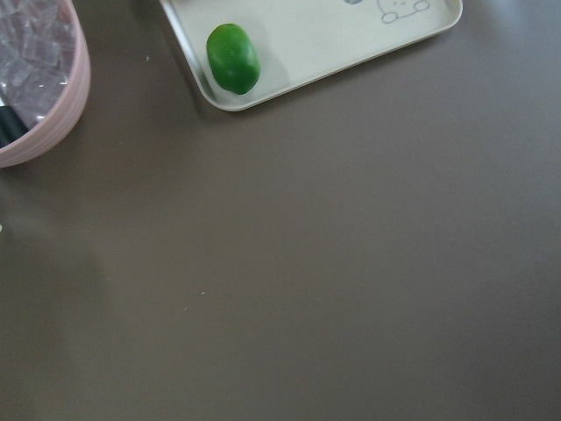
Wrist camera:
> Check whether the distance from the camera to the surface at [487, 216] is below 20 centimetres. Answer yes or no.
No.
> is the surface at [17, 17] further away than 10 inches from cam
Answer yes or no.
Yes.
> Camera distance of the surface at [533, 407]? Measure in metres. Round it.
Approximately 0.38 metres.
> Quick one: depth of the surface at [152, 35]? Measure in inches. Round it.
17 inches from the camera.
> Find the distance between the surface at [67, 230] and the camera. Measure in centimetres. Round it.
Roughly 39 centimetres.
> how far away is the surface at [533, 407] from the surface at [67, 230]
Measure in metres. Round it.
Looks like 0.48 metres.
